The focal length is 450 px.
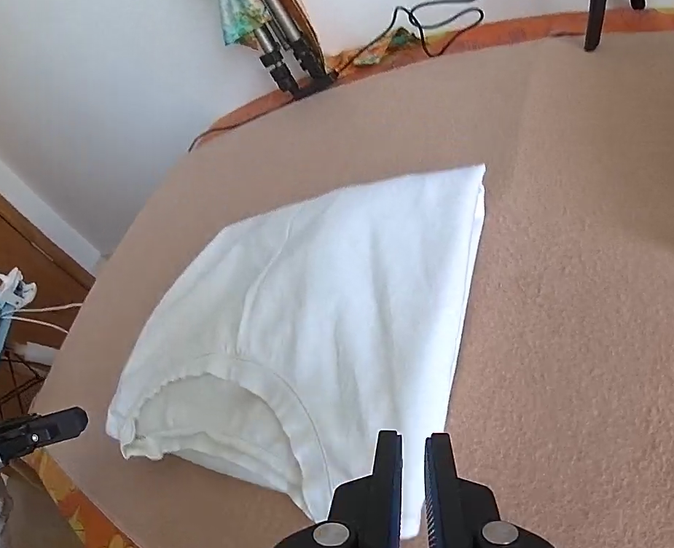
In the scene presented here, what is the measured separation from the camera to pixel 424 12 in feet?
1.600

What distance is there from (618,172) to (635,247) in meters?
0.061

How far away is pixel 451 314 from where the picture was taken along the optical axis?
0.208 meters

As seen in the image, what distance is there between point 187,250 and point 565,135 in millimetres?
370

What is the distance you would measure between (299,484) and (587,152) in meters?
0.258

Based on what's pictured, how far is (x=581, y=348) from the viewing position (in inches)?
6.95

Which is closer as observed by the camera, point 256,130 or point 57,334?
point 256,130

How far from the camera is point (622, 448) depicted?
140mm

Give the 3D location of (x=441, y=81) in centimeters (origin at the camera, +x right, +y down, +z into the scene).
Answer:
(9.4, -18.8, 40.0)

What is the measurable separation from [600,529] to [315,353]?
0.502ft

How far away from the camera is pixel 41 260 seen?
1528mm

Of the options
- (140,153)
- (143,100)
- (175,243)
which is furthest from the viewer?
(140,153)

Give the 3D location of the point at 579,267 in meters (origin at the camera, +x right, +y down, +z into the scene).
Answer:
(0.121, -0.006, 0.203)

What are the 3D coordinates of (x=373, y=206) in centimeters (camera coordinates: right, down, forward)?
(2.1, -3.9, 26.0)

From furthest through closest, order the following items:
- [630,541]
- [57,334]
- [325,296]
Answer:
[57,334], [325,296], [630,541]

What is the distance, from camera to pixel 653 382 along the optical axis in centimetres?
14.8

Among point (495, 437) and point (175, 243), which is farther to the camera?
point (175, 243)

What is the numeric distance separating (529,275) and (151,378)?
0.805ft

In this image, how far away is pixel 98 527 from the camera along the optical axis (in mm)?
284

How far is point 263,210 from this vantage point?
1.348ft

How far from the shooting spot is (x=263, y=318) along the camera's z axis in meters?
0.251

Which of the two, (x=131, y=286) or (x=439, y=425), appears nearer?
(x=439, y=425)

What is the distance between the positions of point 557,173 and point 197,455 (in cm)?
27.9
